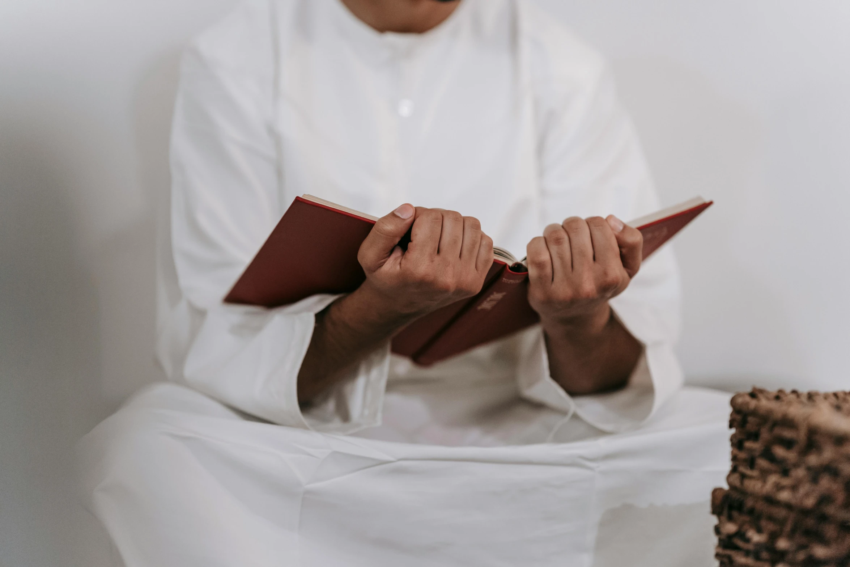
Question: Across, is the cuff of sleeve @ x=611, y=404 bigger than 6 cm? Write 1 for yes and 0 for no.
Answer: 1

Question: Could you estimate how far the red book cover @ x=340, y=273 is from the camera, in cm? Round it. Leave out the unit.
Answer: 70

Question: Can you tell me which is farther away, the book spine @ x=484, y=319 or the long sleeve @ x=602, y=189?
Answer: long sleeve

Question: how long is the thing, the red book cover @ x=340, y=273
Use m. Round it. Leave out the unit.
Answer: 0.37

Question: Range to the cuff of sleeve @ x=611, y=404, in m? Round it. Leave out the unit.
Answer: 0.79

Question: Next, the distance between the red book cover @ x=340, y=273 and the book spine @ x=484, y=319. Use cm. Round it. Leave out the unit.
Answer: 13

